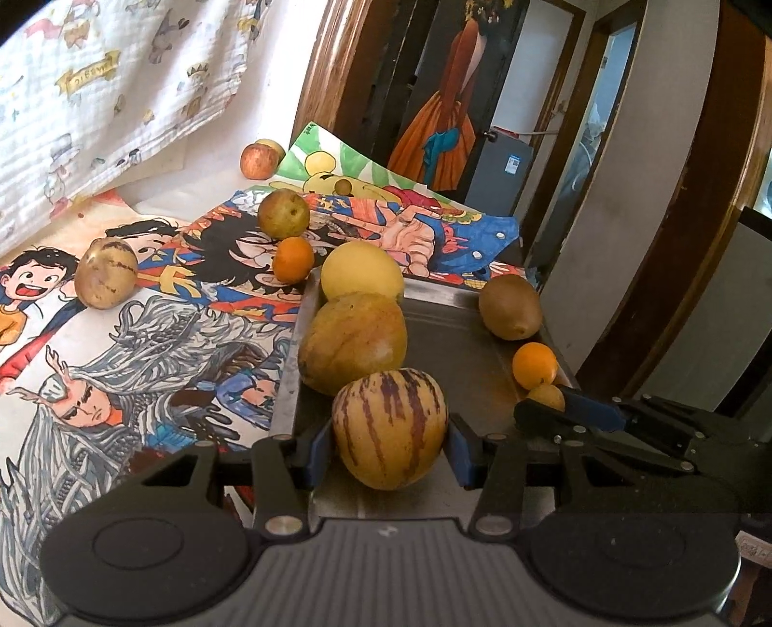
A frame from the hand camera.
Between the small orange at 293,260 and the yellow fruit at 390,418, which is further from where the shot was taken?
The small orange
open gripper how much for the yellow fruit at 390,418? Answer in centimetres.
About 4.2 centimeters
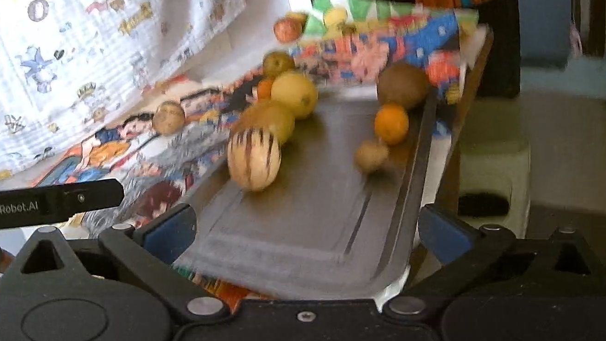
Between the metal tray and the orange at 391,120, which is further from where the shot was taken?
The orange
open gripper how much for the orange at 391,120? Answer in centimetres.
About 3.2 centimeters
